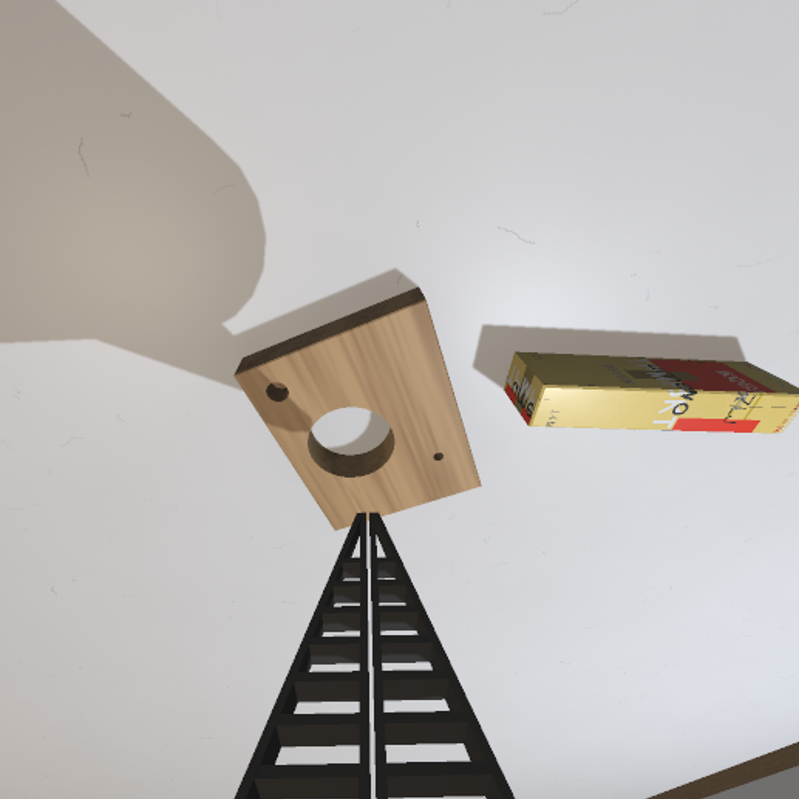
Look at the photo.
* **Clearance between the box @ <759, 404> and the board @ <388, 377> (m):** 0.023
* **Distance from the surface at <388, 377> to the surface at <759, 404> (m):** 0.145
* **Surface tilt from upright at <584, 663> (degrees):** 90
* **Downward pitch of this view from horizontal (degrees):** 59
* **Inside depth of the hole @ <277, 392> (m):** 0.011
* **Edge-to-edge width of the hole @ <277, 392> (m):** 0.009
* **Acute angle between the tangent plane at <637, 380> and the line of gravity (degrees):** 1
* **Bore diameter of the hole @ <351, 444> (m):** 0.038
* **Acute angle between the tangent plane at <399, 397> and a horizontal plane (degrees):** 0
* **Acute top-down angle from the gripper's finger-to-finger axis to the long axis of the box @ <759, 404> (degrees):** 5
